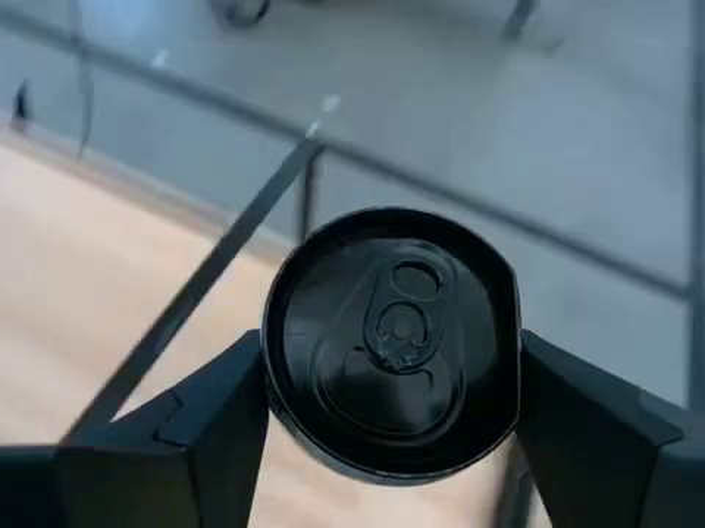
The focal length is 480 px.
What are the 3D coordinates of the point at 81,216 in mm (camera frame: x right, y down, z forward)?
(-219, -39, 379)

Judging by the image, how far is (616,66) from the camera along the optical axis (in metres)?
2.375

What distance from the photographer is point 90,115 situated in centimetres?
169.6

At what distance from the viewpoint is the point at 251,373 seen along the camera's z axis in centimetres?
8.2

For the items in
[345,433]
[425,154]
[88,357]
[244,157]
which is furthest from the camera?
[425,154]

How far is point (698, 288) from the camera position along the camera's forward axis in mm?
1639

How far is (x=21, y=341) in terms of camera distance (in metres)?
0.319

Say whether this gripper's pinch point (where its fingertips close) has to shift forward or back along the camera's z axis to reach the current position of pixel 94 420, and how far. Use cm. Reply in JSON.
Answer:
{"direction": "forward", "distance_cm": 6.2}

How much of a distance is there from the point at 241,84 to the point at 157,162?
0.521m

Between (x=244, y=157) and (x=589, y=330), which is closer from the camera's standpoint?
(x=589, y=330)

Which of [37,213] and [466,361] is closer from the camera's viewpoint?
[466,361]

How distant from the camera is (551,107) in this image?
6.871 ft

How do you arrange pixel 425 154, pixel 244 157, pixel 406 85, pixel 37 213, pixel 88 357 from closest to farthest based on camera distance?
pixel 88 357
pixel 37 213
pixel 244 157
pixel 425 154
pixel 406 85

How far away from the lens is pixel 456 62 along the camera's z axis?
2.191 m

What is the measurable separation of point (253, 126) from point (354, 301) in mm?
1787

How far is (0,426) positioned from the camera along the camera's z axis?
0.288m

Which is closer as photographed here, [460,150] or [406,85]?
[460,150]

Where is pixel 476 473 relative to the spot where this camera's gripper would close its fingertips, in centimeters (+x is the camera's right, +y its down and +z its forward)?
(8.4, 13.8, 24.6)

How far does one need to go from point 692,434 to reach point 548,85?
2.443 metres

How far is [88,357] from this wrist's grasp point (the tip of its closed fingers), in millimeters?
285

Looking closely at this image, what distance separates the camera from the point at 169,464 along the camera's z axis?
0.177 ft

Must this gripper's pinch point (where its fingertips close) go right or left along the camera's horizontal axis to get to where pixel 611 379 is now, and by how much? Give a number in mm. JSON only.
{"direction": "right", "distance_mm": 34}

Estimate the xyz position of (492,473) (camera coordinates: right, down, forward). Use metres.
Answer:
(0.106, 0.158, 0.356)

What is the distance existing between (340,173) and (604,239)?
38.30 inches

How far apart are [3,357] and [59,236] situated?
0.100m

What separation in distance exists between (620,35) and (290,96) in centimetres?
190.8

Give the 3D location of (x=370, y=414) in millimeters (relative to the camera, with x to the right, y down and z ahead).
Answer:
(3, 28, 87)
